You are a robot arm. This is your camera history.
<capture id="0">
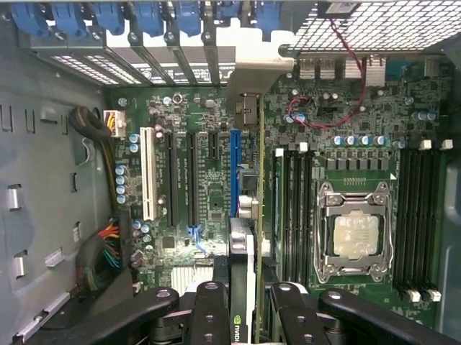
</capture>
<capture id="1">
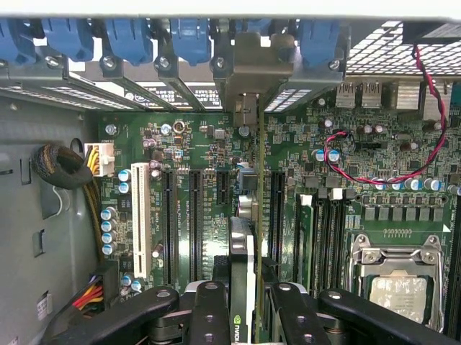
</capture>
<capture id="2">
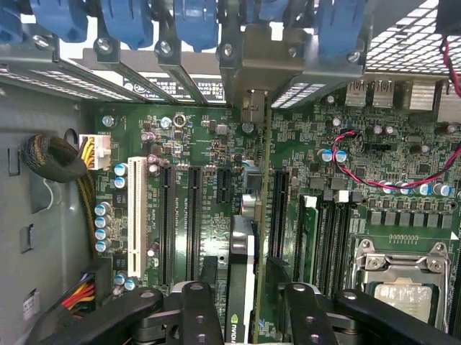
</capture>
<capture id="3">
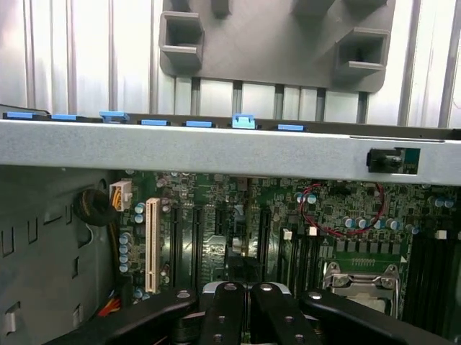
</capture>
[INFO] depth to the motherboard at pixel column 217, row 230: 260 millimeters
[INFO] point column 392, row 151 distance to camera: 105 millimeters
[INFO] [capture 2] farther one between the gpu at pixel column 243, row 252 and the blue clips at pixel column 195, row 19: The gpu
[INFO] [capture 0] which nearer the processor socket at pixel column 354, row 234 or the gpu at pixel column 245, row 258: The gpu
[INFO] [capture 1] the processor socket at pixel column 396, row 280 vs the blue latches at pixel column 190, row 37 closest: The blue latches
